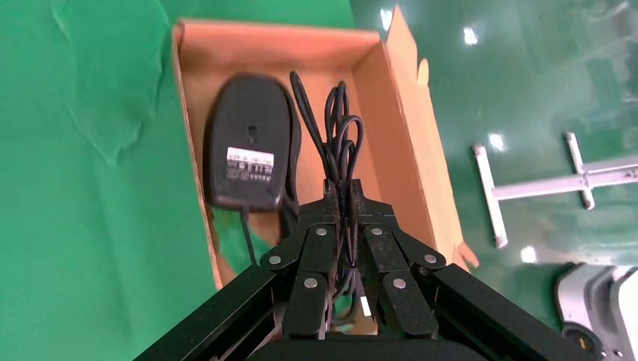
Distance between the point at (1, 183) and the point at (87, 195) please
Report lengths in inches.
1.8in
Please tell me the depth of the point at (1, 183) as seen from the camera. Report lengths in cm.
21.1cm
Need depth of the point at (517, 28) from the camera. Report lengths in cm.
59.5cm
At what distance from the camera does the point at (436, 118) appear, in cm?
44.2cm
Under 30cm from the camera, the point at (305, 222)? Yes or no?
yes
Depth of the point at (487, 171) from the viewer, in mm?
471mm
